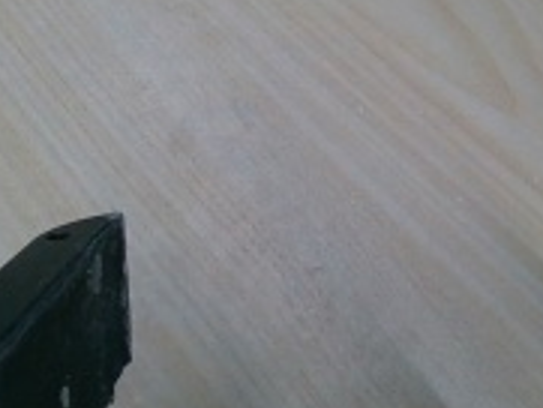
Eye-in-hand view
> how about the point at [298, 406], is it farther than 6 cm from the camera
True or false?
true
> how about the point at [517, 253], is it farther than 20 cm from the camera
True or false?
false
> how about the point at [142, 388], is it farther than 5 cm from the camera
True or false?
true
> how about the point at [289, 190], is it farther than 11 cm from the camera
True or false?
true
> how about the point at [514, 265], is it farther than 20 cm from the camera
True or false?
false
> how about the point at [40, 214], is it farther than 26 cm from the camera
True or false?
false
